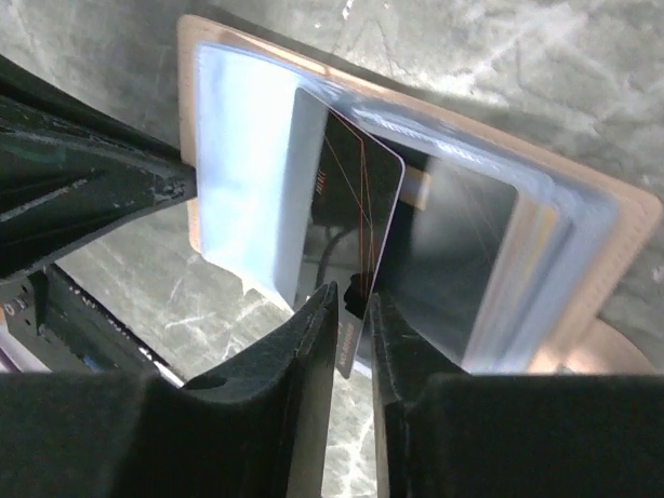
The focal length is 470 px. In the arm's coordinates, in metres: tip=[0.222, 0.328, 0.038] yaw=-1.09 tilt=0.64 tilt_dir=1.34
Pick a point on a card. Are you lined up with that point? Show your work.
Card: pixel (360, 167)
Where the gripper would land if it went straight down: (382, 267)
Gap right in the image ≈ -0.009 m
Gap up in the image ≈ 0.035 m
Image right, in the arm's axes = (cos(yaw), sin(yaw)) = (cos(-1.09), sin(-1.09)) = (0.462, -0.887)
Image up, in the arm's axes = (-sin(yaw), cos(yaw)) = (0.887, 0.462)
Move = gap right * image right + gap up * image up = -0.009 * (0.462, -0.887) + 0.035 * (0.887, 0.462) = (0.027, 0.024) m
Target = tip + move = (0.222, 0.328) + (0.027, 0.024) = (0.249, 0.352) m
Length of the move = sqrt(0.027^2 + 0.024^2) = 0.036 m
Lined up (within 0.02 m)? 0.036 >= 0.02, so no
